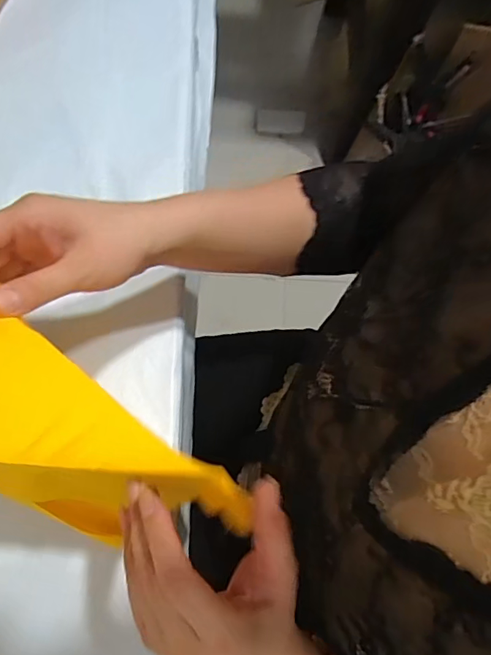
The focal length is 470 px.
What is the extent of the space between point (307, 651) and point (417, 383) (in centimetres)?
16.9

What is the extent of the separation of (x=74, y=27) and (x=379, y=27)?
3.610 feet

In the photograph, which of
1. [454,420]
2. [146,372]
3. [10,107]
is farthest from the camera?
[10,107]

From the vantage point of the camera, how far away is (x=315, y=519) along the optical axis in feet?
1.006

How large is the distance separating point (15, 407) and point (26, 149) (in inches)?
14.01

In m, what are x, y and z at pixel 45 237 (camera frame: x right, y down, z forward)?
(-0.129, -0.053, 0.286)

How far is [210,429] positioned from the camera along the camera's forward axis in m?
0.514

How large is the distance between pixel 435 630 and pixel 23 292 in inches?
11.04

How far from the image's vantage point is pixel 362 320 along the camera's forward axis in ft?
1.045

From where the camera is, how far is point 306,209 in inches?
15.94

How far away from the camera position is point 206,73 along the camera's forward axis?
0.636 m

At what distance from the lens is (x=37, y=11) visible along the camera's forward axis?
566 millimetres

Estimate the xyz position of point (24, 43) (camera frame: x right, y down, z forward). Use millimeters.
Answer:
(-262, -313, 552)

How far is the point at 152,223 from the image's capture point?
31.6 centimetres

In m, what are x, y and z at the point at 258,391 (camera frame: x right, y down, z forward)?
(0.005, 0.081, 0.544)

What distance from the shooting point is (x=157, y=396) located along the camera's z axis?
0.424 metres

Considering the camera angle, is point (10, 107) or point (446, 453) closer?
point (446, 453)

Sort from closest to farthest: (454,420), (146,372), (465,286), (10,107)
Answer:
(454,420) → (465,286) → (146,372) → (10,107)

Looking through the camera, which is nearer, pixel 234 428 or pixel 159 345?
pixel 159 345

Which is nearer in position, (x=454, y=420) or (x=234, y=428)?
(x=454, y=420)

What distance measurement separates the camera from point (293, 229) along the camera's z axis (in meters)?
0.405

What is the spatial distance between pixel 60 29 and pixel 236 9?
122.0 centimetres

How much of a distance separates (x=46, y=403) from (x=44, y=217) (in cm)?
11.7
